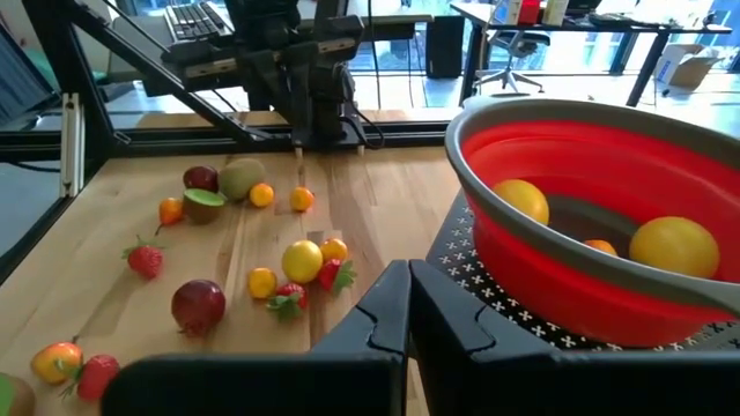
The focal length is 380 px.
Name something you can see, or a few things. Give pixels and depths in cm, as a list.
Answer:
- red bowl (555, 266): 16.3 cm

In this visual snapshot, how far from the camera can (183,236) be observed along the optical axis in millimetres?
463

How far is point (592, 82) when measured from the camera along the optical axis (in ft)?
11.96

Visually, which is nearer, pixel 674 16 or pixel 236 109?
pixel 236 109

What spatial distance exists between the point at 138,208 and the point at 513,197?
489mm

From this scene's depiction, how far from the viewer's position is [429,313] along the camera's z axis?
78mm

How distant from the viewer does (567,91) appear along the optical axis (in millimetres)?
3440

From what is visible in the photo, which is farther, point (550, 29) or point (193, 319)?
point (550, 29)

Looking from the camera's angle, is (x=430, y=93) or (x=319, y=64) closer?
(x=319, y=64)

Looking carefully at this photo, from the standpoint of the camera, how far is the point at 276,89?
35.6cm

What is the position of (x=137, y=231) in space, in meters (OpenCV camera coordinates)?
(-0.301, 0.030, 0.465)

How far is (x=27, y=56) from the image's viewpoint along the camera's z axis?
8.734 feet

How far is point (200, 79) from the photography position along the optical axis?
35.1 centimetres

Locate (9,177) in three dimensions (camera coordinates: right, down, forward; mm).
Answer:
(-548, -45, 552)

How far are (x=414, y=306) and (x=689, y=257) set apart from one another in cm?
21.0

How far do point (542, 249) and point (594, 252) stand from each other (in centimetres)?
2.1

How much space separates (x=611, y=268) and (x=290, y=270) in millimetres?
311

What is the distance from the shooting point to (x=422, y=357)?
87 millimetres
